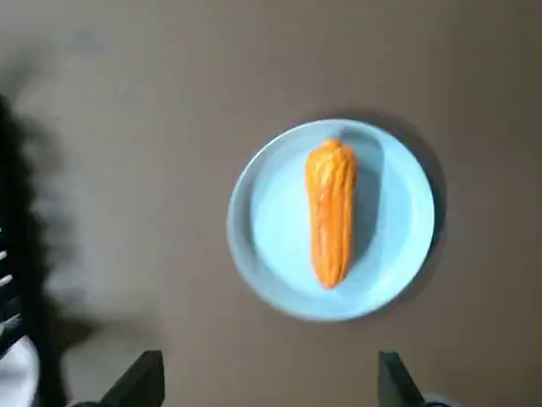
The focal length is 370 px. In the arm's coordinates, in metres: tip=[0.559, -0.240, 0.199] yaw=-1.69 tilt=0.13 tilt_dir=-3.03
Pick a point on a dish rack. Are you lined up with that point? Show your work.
Dish rack: at (9, 320)
Going straight down, the gripper lands at: (278, 235)
Offset right in the picture ≈ -0.248 m
Offset up in the picture ≈ -0.069 m
Picture right, in the arm's axes = (cos(yaw), sin(yaw)) = (cos(-1.69), sin(-1.69)) = (-0.119, -0.993)
Picture up, in the arm's axes = (-sin(yaw), cos(yaw)) = (0.993, -0.119)
Move = offset right · picture right + offset up · picture up = -0.248 · (-0.119, -0.993) + (-0.069) · (0.993, -0.119) = (-0.039, 0.254) m
New position = tip + move = (0.559, -0.240) + (-0.039, 0.254) = (0.520, 0.014) m
Distance to move = √((-0.039)² + 0.254²) = 0.257 m
Lined up (within 0.02 m)? 0.257 ≥ 0.02, so no
